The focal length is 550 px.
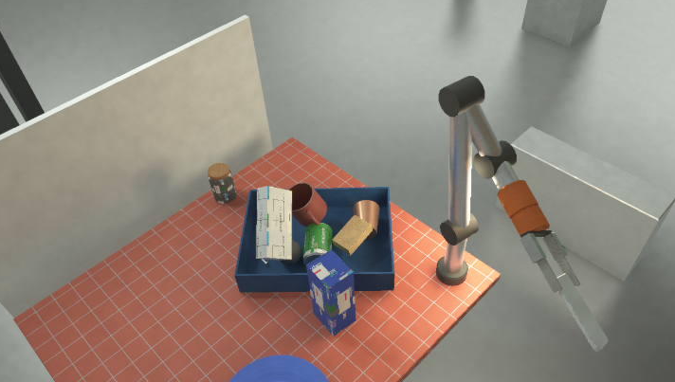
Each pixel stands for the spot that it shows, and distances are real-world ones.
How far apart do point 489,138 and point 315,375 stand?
64.7 centimetres

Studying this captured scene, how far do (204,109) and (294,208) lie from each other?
0.458 meters

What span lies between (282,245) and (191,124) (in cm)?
55.9

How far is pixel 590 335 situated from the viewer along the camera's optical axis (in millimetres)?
1004

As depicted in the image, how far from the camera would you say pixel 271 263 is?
1.486 m

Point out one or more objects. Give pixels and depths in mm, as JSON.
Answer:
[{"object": "can", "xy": [317, 242], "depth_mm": 1436}, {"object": "mug", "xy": [311, 209], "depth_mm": 1457}, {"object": "box", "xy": [352, 234], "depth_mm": 1437}]

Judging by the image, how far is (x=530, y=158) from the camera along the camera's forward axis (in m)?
2.419

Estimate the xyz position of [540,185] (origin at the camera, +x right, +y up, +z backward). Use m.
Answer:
(0.906, 0.025, -2.458)

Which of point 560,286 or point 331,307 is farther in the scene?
point 331,307

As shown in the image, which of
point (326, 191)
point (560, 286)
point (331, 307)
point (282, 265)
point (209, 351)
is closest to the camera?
point (560, 286)

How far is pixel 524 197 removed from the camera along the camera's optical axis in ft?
3.631

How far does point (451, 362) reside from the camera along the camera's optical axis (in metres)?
2.190

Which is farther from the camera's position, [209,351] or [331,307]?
[209,351]

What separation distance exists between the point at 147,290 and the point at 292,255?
39.5 cm

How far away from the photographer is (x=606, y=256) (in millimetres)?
2405

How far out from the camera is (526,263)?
8.225 feet

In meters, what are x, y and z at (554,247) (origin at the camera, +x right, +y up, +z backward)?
(0.443, -0.116, -1.126)

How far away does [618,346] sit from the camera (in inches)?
86.72
